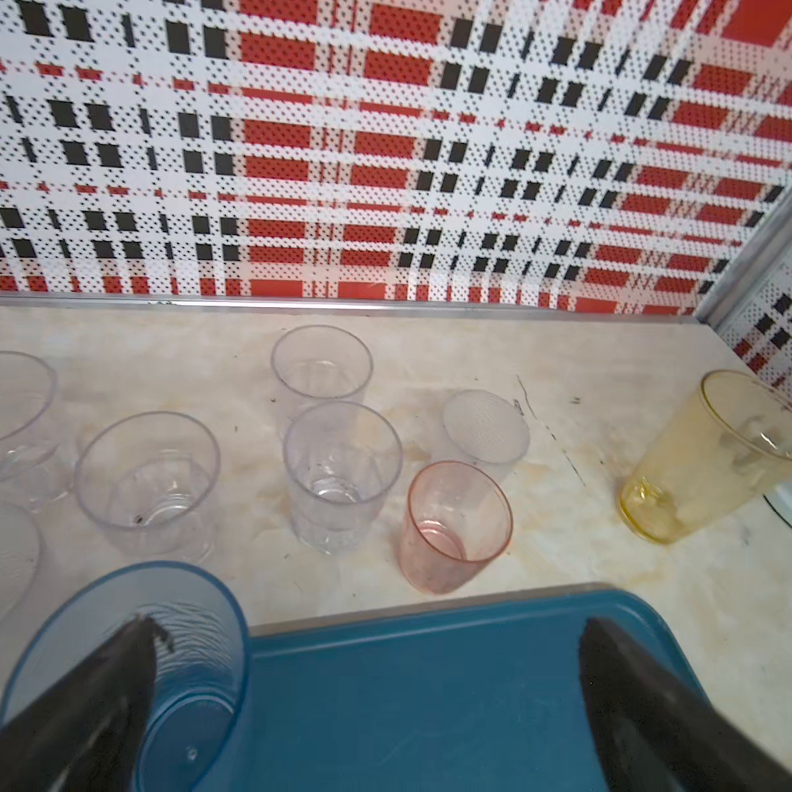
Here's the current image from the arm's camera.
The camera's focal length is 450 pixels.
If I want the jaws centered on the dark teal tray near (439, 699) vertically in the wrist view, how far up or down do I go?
216mm down
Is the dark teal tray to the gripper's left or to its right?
Right
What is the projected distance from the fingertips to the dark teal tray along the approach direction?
115mm
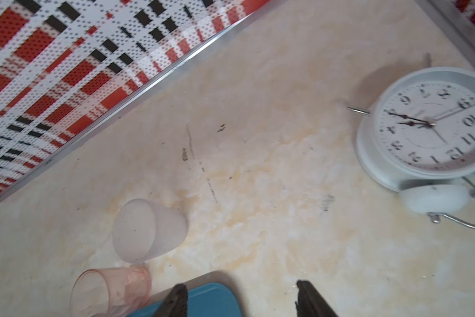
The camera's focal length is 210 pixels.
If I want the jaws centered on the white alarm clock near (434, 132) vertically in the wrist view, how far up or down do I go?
40mm up
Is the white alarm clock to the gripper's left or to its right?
Right
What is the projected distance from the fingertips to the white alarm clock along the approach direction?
136mm
